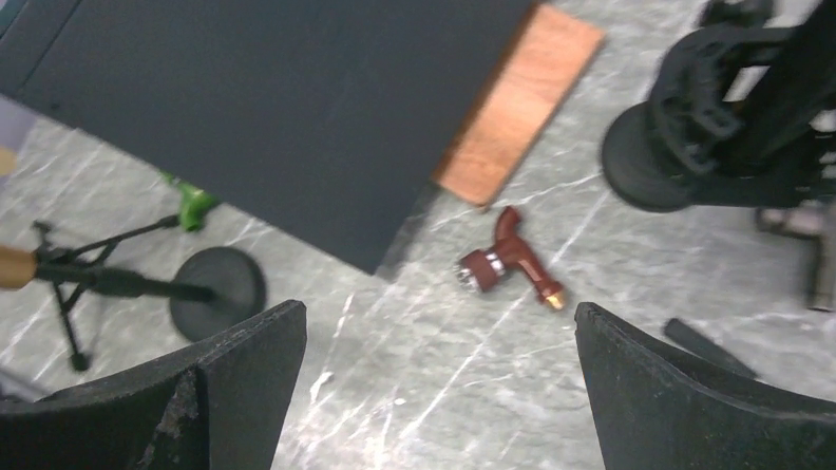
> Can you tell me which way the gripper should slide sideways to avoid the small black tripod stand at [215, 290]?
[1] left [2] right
2
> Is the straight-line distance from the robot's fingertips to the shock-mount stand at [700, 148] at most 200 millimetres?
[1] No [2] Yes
2
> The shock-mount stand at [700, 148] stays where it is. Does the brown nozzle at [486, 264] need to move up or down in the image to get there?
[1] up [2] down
1
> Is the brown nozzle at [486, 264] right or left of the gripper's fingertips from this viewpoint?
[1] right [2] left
1
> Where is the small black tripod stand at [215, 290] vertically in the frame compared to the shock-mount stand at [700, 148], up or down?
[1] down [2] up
1
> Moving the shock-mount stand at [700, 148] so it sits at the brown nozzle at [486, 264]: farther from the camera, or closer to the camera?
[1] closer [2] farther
2
